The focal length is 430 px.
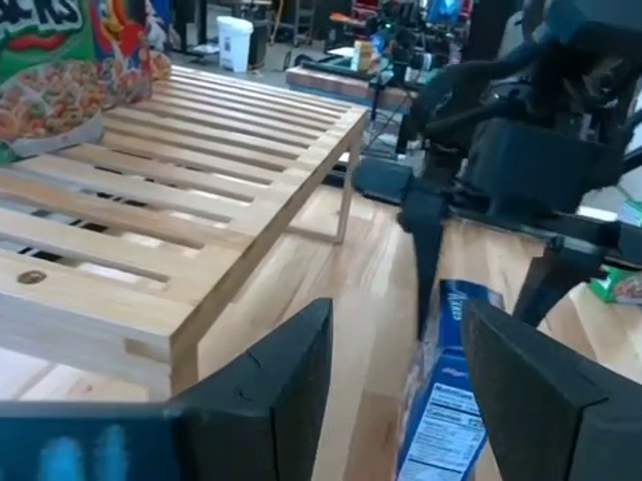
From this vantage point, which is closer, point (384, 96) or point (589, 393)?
point (589, 393)

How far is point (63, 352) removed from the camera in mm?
154

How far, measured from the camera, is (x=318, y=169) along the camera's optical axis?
0.297 m

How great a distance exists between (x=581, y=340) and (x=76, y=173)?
0.456 meters

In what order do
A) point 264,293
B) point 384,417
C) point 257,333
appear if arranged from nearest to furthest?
point 384,417 < point 257,333 < point 264,293

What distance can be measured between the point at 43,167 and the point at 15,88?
0.038 m

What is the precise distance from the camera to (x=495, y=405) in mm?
82

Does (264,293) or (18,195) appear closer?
(18,195)

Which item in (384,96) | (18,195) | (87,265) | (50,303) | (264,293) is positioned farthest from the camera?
(384,96)

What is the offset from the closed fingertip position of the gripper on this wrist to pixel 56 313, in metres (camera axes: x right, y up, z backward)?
(-0.105, -0.003, -0.038)

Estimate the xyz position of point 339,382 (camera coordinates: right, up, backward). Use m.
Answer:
(0.015, -0.113, -0.343)

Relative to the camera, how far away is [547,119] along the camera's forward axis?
0.191m

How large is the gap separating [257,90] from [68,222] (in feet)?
0.996

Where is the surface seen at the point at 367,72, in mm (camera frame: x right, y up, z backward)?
(193, 687, -1765)

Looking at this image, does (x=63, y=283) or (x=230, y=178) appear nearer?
(x=63, y=283)

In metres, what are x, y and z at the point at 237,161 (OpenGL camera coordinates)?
(-0.052, 0.051, -0.284)

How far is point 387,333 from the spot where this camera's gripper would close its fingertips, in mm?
304

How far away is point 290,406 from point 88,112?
25.7 centimetres

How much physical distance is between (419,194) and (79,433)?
0.222 m

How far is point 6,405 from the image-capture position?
3.7cm

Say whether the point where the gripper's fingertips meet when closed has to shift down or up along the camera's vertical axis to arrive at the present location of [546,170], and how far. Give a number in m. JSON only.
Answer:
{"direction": "up", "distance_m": 0.050}

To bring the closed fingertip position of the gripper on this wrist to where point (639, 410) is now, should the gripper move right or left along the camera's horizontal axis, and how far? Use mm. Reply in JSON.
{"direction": "right", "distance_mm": 21}

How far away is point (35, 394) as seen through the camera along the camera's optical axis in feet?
1.016

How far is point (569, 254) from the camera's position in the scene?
0.215 meters

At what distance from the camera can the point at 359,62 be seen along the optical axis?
182.2cm

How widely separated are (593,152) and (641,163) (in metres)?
0.515

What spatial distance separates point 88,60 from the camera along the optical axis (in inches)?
10.03
